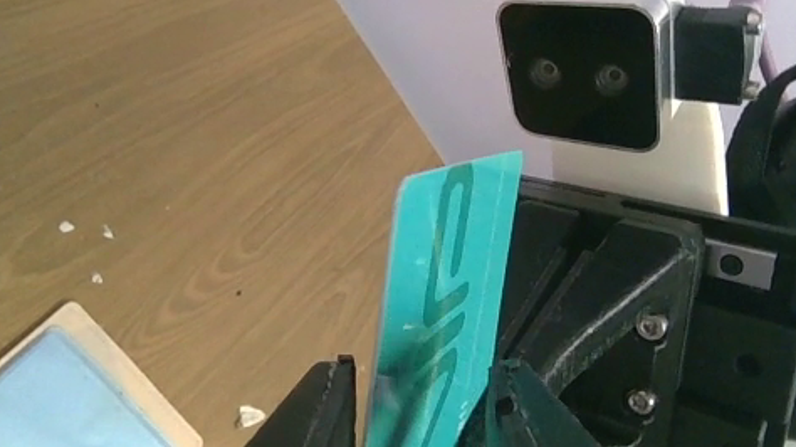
Tell me the distance from the viewpoint to the blue-grey pocket. Roughly is fine.
Around 30 centimeters
Move the end effector until it points at the blue-grey pocket — how far in each direction, sideways and vertical? Roughly is fine.
17 centimeters left, 16 centimeters down
Along the viewing direction, how far away is the card? Roughly is fine.
Around 11 centimeters
